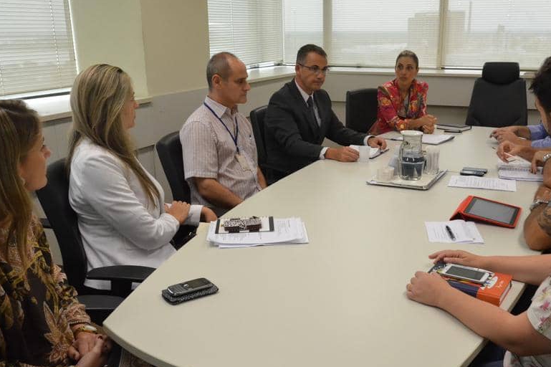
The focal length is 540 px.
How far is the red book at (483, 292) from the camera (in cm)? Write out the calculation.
Edge pixels: (447, 279), (504, 299)
Real span across the view ~ 16.4 cm
Apparent span = sqrt((504 - 447)**2 + (299 - 279)**2) = 60 px
Depth = focal length * real span / apparent span = 540 * 16.4 / 60 = 147.6 cm
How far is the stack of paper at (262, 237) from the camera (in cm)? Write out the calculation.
Edge pixels: (207, 233), (306, 230)
Real span across the view ~ 35.0 cm
Apparent span = sqrt((306 - 207)**2 + (233 - 230)**2) = 99 px
Depth = focal length * real span / apparent span = 540 * 35.0 / 99 = 190.9 cm
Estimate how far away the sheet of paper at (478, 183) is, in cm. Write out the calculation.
Edge pixels: (449, 180), (516, 185)
Real span across the view ~ 33.5 cm
Apparent span = sqrt((516 - 449)**2 + (185 - 180)**2) = 67 px
Depth = focal length * real span / apparent span = 540 * 33.5 / 67 = 270.0 cm
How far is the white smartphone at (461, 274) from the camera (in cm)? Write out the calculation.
Edge pixels: (431, 268), (491, 278)
Real span across the view ~ 17.6 cm
Apparent span = sqrt((491 - 431)**2 + (278 - 268)**2) = 61 px
Depth = focal length * real span / apparent span = 540 * 17.6 / 61 = 155.8 cm
